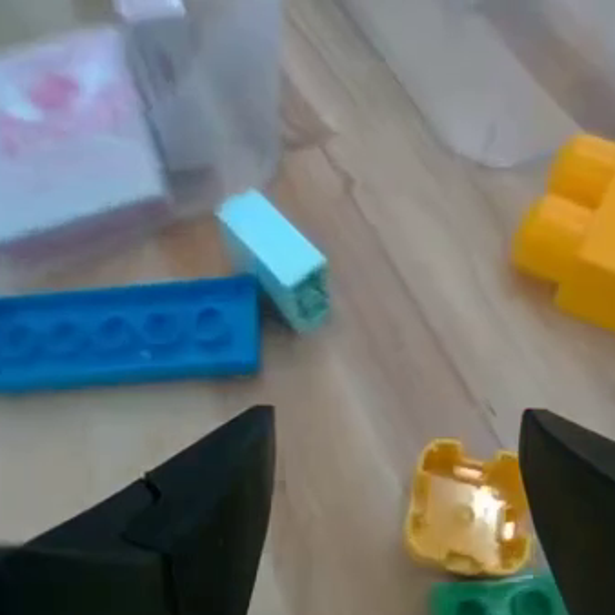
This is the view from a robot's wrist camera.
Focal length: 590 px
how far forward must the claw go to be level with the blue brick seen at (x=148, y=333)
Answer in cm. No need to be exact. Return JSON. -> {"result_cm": 9}
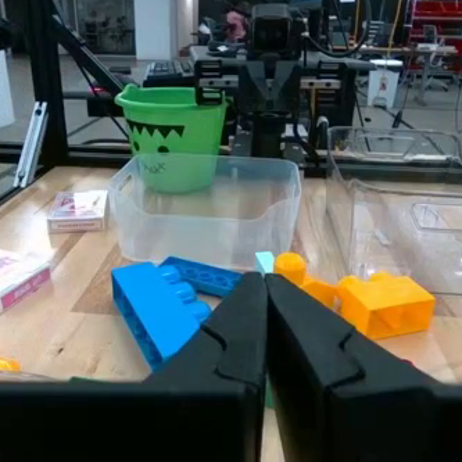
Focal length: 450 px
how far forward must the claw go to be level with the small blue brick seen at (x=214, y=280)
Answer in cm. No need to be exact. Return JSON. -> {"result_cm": 28}
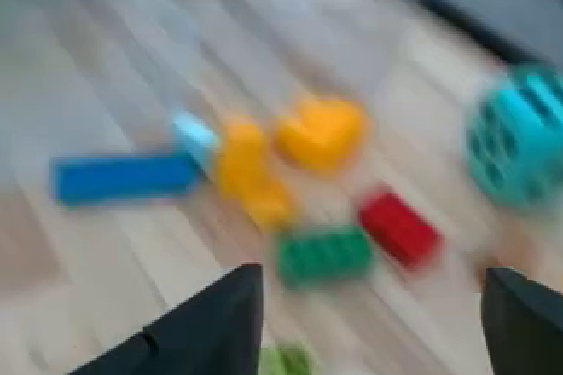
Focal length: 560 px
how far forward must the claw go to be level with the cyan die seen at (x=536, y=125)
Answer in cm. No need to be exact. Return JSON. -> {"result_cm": 31}
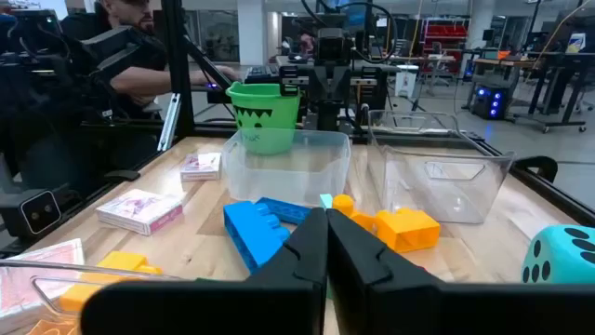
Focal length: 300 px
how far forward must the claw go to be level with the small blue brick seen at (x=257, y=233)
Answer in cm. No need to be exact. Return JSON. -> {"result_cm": 20}
